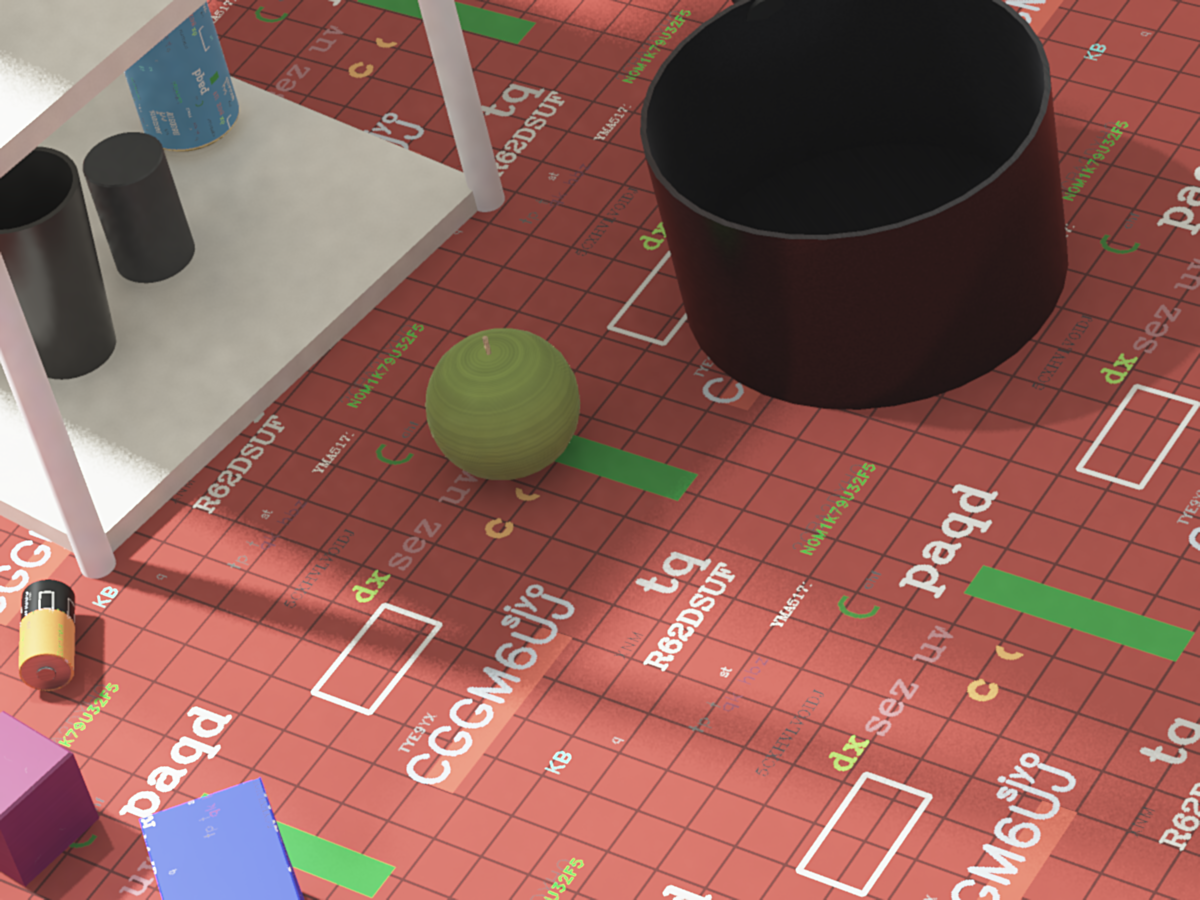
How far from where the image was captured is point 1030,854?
1.807 meters

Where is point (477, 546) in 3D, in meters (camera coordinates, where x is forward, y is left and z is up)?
(2.002, 0.059, -0.046)

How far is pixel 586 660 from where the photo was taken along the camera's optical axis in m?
1.936

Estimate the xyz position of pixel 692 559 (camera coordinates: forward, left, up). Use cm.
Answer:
(197.0, -4.4, -5.2)

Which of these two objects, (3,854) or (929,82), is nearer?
(3,854)

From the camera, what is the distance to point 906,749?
186.3cm

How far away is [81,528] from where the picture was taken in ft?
6.591

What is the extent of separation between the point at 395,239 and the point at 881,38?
27.1 centimetres

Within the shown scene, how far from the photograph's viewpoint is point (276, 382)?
209.7 cm

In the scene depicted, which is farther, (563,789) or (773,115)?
(773,115)

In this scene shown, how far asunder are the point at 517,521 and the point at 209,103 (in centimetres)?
34.3

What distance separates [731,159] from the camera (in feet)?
6.969

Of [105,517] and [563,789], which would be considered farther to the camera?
[105,517]

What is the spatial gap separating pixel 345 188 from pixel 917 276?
1.204ft

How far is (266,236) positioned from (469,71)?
0.477 feet

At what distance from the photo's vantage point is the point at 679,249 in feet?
6.622

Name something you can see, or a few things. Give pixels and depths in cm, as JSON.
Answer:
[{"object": "pot", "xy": [857, 160], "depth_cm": 214.7}, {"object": "cylinder", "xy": [139, 207], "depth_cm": 212.6}]

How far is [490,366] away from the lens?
6.526 ft
